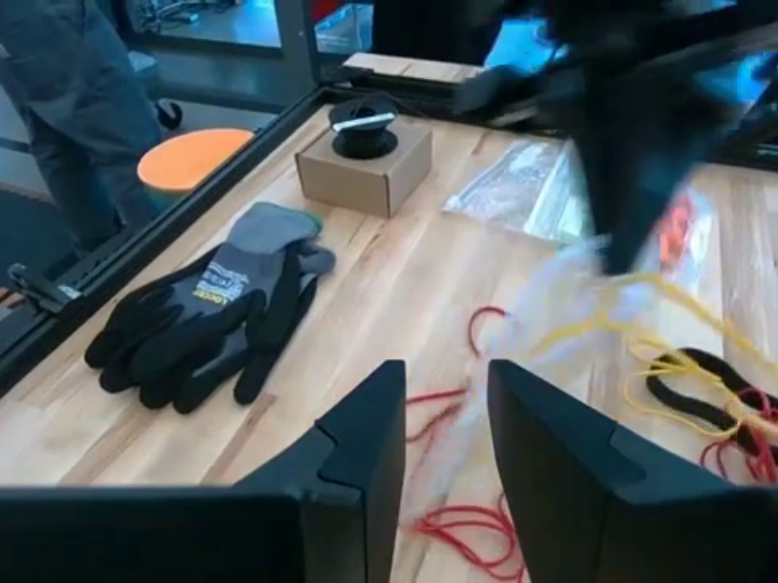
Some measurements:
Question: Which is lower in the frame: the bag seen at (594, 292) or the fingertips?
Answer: the fingertips

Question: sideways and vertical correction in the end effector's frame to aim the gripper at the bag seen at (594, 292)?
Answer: right: 15.0 cm, then down: 9.4 cm

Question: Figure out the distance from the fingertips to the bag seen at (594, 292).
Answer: 36.9 cm

